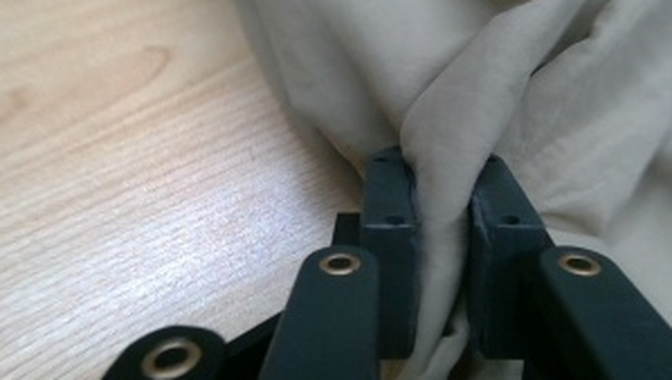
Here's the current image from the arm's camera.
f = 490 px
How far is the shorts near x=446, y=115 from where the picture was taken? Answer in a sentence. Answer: The shorts near x=446, y=115 appears at a camera distance of 9.4cm.
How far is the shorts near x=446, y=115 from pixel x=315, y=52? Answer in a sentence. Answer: A straight line from the shorts near x=446, y=115 to pixel x=315, y=52 would be 4.4cm long.
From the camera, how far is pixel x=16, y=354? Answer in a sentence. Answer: The distance between the lens and pixel x=16, y=354 is 12.2cm.
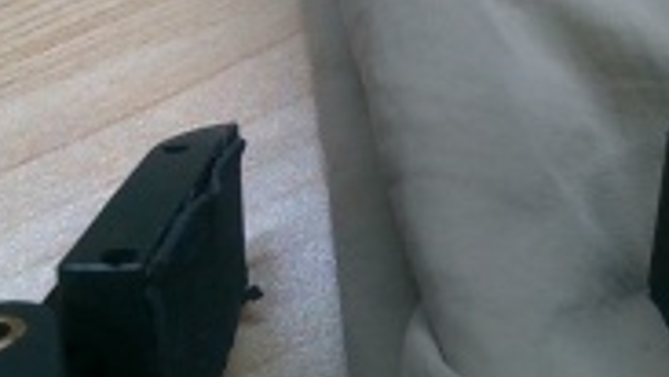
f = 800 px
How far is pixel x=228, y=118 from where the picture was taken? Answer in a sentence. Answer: Pixel x=228, y=118 appears at a camera distance of 12.2cm.
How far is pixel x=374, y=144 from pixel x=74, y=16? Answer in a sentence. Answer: A straight line from pixel x=374, y=144 to pixel x=74, y=16 would be 6.2cm long.
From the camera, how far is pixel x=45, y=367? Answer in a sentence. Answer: The distance between the lens and pixel x=45, y=367 is 6.5cm.
